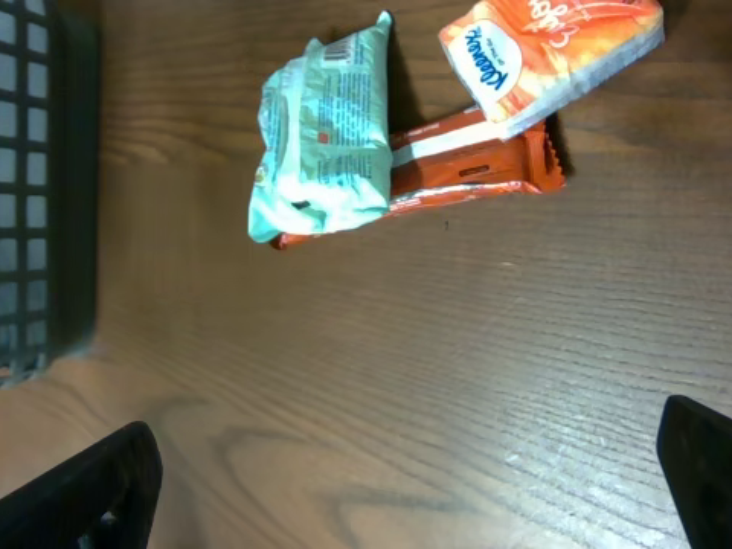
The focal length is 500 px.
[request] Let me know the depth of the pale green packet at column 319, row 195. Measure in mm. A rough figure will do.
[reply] The estimated depth of the pale green packet at column 319, row 195 from the camera is 228 millimeters.
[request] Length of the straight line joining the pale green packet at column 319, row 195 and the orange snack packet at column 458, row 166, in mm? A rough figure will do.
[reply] Taking depth into account, the pale green packet at column 319, row 195 and the orange snack packet at column 458, row 166 are 65 millimeters apart.
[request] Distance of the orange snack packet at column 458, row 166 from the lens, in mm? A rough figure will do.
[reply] The z-distance from the camera to the orange snack packet at column 458, row 166 is 227 millimeters.
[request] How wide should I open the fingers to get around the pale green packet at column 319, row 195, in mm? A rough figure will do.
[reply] The real-world width of the pale green packet at column 319, row 195 is close to 64 millimeters.
